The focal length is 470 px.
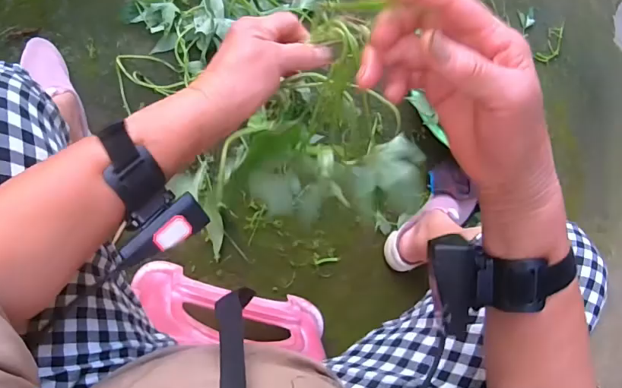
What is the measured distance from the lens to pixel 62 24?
764 millimetres

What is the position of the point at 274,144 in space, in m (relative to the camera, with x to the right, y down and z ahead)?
(-0.038, -0.052, 0.496)

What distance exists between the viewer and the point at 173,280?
721 mm

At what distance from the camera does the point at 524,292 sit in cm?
29.0

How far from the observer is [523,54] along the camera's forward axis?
24.8 cm

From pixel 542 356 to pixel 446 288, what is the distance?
0.088 m

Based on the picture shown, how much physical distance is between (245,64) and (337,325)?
2.123 feet

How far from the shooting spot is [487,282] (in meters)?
0.310

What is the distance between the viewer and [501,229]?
0.297 metres

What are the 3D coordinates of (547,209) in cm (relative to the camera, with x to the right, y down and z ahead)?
(15.4, 1.0, 27.6)

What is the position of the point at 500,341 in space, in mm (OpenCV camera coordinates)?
(144, 107, 317)

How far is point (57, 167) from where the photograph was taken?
0.271 metres

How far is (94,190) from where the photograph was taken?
0.281 meters

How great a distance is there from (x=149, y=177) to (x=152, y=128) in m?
0.034

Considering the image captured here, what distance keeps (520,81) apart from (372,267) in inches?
26.33

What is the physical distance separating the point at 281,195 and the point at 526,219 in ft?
0.885

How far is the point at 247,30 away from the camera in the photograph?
353 millimetres
